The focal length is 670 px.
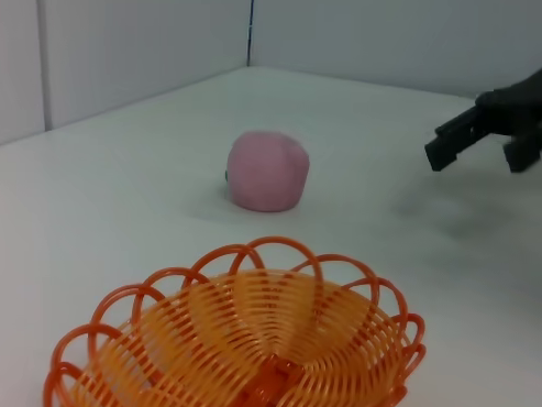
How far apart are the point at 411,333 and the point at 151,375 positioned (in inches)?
5.31

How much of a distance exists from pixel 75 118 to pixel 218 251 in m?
0.336

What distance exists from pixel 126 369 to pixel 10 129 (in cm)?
33.8

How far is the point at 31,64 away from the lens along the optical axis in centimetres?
53.1

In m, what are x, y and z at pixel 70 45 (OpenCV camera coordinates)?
(-0.170, -0.134, 0.565)

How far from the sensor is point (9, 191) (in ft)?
1.492

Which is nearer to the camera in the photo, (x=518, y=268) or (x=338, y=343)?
(x=338, y=343)

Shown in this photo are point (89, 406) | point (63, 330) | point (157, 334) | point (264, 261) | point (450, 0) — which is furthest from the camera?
point (450, 0)

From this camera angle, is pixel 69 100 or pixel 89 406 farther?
pixel 69 100

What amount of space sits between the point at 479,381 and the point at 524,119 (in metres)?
0.175

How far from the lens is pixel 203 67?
0.762 metres

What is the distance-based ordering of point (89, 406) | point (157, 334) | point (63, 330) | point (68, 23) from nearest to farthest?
point (89, 406) < point (157, 334) < point (63, 330) < point (68, 23)

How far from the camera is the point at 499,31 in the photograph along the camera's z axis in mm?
750

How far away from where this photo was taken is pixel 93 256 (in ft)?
1.251

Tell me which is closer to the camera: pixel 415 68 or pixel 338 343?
pixel 338 343

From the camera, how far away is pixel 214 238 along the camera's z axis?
0.412 metres

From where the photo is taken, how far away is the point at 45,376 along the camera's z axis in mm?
284

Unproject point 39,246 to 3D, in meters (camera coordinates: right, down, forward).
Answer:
(-0.136, 0.025, 0.388)

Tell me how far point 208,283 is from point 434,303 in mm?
130

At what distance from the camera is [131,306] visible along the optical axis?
33.7cm

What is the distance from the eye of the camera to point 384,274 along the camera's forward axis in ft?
1.268

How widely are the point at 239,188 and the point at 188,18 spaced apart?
1.089ft

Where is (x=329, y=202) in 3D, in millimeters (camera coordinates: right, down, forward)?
(41, 0, 474)
